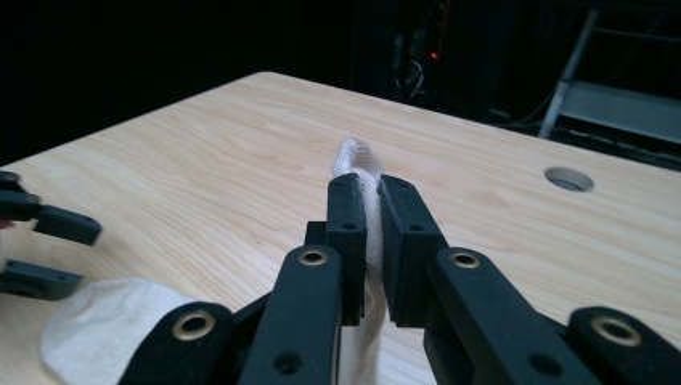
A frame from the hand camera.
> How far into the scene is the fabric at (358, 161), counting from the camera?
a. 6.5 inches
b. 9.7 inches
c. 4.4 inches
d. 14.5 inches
c. 4.4 inches
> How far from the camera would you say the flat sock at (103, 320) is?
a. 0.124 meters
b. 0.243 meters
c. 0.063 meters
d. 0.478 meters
b. 0.243 meters
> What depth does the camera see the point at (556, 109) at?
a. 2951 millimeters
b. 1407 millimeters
b. 1407 millimeters
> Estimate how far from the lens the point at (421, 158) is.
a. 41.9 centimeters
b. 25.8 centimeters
a. 41.9 centimeters
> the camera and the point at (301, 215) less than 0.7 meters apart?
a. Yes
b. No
a. Yes
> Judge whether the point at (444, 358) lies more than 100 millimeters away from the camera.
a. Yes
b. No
b. No
